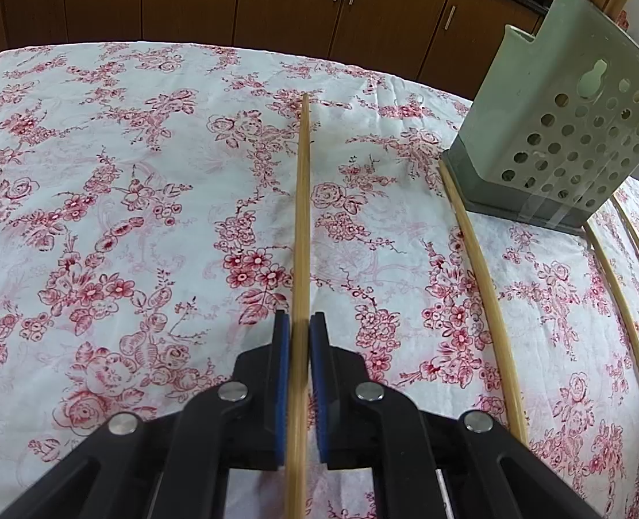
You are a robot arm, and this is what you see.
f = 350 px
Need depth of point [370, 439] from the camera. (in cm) about 6.8 centimeters
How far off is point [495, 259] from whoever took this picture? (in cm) about 18.4 centimeters
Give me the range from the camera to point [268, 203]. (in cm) about 16.8 centimeters
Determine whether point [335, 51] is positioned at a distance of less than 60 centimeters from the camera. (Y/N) N
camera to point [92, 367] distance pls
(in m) about 0.103 meters
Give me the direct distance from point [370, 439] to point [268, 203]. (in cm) about 12.5 centimeters
